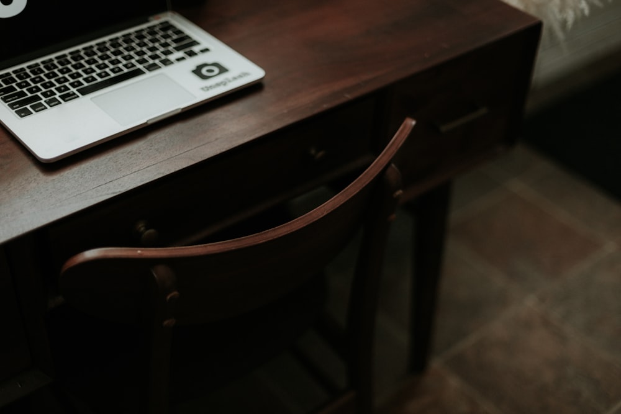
- farther target (the desk leg at (426, 269), the desk drawer at (225, 185)): desk leg
- nearer of the black keyboard key at (110, 81) and the floor tile at (524, 241): black keyboard key
- the drawer front panel at (458, 112) range from camera (cm): 163
